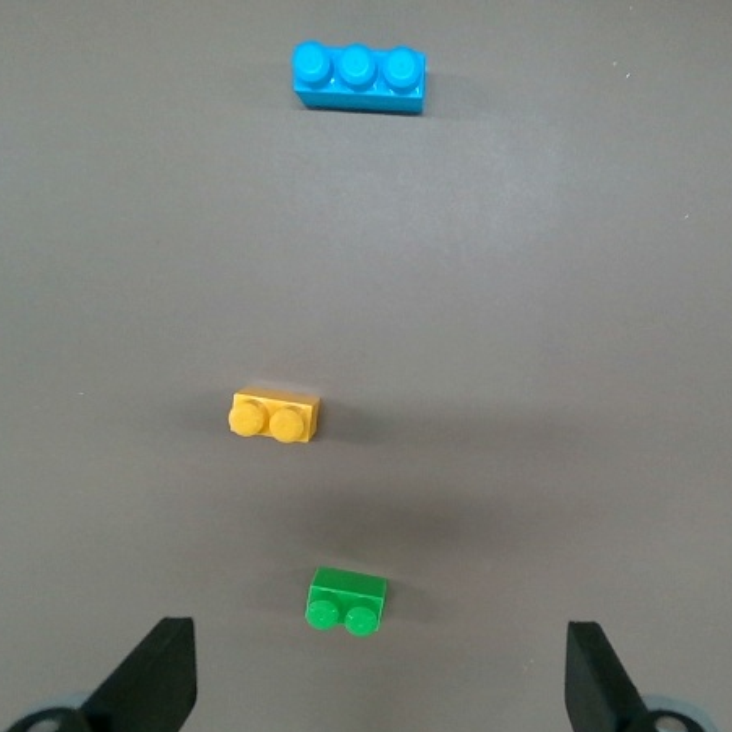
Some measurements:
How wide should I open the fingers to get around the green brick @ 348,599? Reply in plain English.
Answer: My estimate is 4.4cm.
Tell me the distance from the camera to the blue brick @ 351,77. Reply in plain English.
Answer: Approximately 43.8cm.
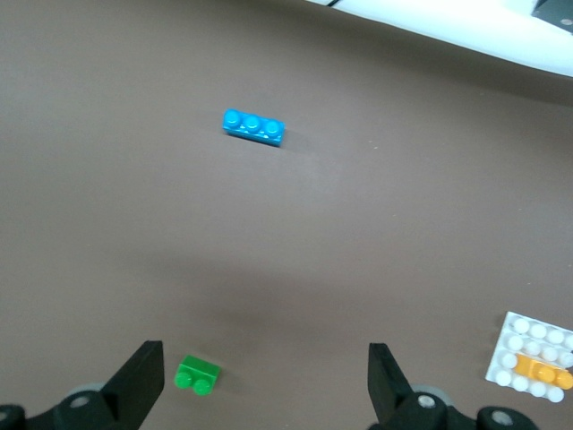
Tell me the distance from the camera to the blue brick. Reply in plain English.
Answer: Approximately 53.2cm.
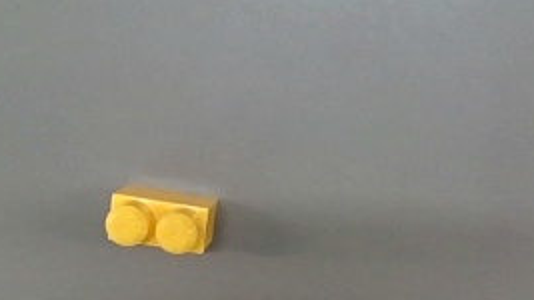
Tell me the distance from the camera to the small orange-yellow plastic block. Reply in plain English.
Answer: Approximately 48.6cm.
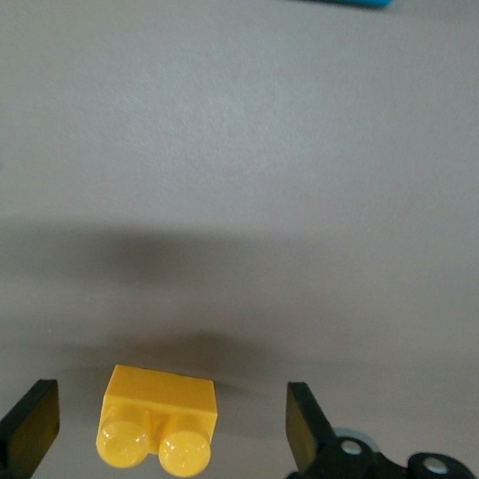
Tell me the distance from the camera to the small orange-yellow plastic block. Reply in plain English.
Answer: Approximately 20.6cm.
